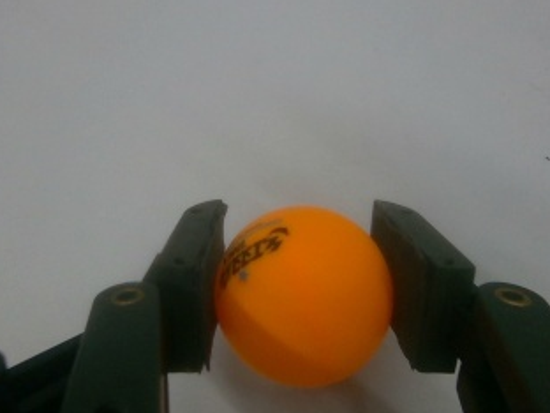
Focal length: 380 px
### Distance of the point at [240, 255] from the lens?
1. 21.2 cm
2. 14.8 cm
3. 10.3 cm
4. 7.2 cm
4

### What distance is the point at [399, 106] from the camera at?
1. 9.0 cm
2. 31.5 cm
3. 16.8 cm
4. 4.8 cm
3

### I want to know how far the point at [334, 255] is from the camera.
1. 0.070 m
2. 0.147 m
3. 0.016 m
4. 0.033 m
1

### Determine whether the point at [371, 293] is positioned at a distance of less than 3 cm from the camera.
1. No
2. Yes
1

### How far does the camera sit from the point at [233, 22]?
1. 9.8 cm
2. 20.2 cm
2

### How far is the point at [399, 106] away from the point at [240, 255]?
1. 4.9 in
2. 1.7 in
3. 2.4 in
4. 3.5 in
1

